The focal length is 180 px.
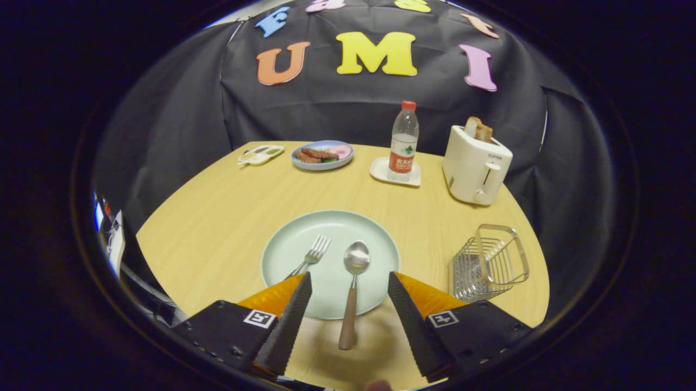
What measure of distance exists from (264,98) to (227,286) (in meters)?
0.949

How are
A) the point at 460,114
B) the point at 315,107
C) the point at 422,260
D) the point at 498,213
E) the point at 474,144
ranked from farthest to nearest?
the point at 315,107 > the point at 460,114 > the point at 498,213 > the point at 474,144 > the point at 422,260

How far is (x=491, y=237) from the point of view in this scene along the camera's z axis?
277mm

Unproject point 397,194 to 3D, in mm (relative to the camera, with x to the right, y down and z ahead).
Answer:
(104, -13, 399)

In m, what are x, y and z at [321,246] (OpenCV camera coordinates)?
(-0.051, 0.088, 0.273)

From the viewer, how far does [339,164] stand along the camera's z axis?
0.484 metres

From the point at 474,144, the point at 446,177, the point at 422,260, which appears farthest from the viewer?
the point at 446,177

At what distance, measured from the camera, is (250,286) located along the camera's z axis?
0.674ft

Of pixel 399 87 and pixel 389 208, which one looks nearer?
pixel 389 208

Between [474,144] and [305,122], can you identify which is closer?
[474,144]

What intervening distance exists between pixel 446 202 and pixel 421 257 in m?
0.187

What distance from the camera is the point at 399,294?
0.360ft

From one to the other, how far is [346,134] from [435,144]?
406mm

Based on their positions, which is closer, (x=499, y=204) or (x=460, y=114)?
(x=499, y=204)

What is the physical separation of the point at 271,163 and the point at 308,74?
0.526 meters

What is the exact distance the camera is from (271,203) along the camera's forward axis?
371 millimetres

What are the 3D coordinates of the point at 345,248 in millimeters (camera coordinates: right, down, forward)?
(-12, 92, 271)

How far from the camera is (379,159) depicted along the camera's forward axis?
53.6cm

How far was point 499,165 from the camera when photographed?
0.268 metres

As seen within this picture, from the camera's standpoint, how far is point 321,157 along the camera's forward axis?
0.500 meters

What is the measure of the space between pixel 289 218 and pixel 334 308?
0.219 m

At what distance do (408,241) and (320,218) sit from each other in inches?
6.40

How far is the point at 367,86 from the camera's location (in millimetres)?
586
